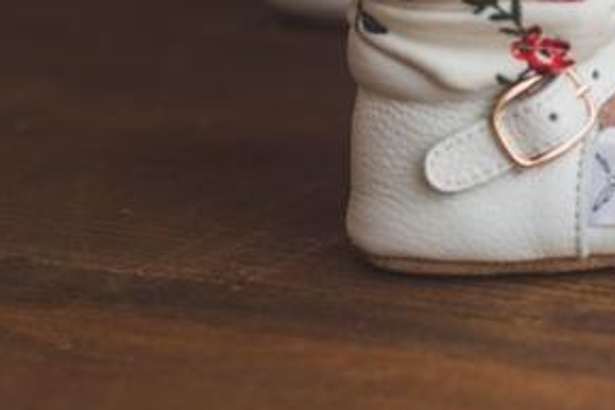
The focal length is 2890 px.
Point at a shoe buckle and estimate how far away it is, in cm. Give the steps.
Location: (524, 94)
Edges: (496, 139), (590, 94)
Size in pixels = sqrt((590 - 496)^2 + (139 - 94)^2) = 104 px
Physical size ≈ 2.1 cm
Depth = focal length * physical size / size in pixels = 2890 * 2.1 / 104 = 58.4 cm
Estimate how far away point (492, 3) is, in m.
0.587
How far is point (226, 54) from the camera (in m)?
0.771
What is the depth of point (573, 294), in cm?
60.1
